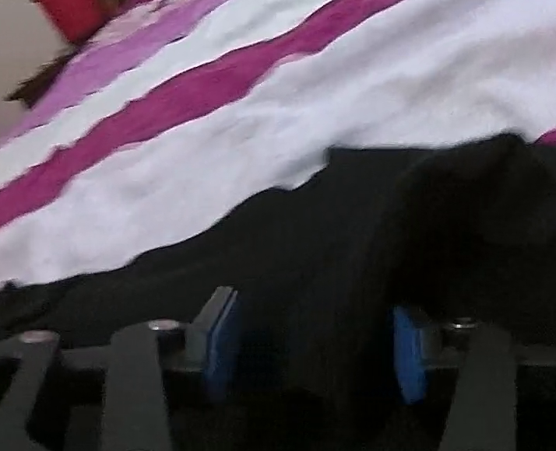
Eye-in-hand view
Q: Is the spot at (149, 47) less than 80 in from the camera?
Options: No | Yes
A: Yes
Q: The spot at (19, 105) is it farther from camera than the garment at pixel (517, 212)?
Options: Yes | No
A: Yes
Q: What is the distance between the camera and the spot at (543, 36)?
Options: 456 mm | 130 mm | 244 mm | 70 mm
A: 244 mm
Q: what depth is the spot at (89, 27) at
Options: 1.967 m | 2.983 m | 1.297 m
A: 1.967 m
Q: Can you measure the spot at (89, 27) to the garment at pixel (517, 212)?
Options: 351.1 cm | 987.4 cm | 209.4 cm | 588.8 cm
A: 209.4 cm
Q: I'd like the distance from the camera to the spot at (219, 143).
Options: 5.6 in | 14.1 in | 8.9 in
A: 14.1 in
